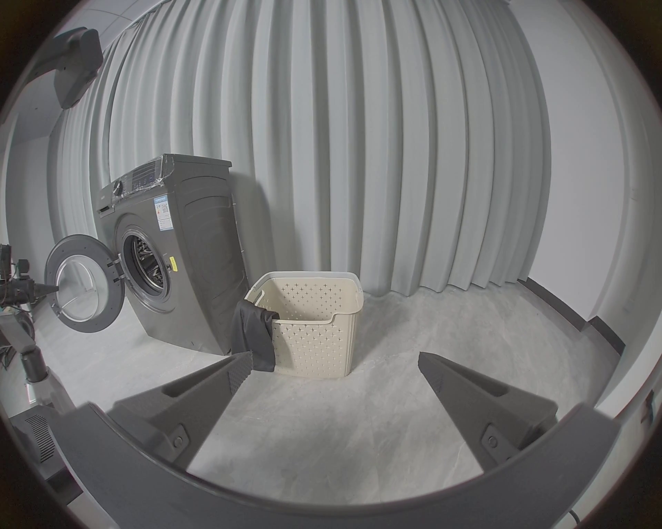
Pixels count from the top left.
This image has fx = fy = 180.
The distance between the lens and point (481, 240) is 93.6 cm.
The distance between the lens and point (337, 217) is 96.0 cm.
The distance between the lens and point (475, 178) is 79.9 cm.
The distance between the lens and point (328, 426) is 46.2 cm.
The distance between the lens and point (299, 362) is 59.0 cm.
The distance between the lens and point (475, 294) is 109.6 cm.
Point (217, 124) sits 75.0 cm from the camera.
